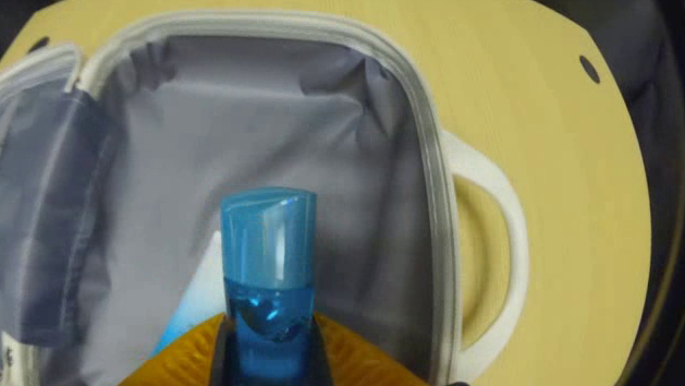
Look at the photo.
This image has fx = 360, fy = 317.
Question: Camera distance of the surface at 188,377? Use mm. Reply in plain English.
Answer: Close to 89 mm.

Question: Which is nearer in depth, the surface at 72,11 or the surface at 292,363? Reply in plain English.
Answer: It's the surface at 292,363.

Question: How far from the camera would you say the surface at 145,371 is? Use mm. Reply in plain English.
Answer: Around 88 mm.

Question: distance camera the surface at 554,83
Use mm. Reply in plain English.
Answer: Approximately 314 mm.

